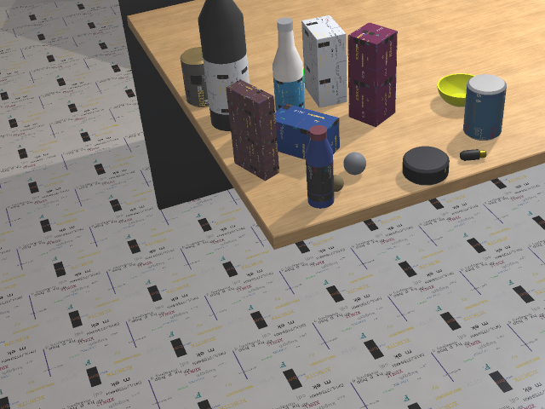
range to the point at column 352, row 156: 1.57 metres.
depth of the plug seen at column 473, row 154: 1.59 metres.
distance from camera to the bottle seen at column 288, row 68: 1.64 metres.
range to the point at column 167, row 14: 2.20 metres.
z offset the point at column 104, row 359 from the box seen at column 298, row 128: 0.53 metres.
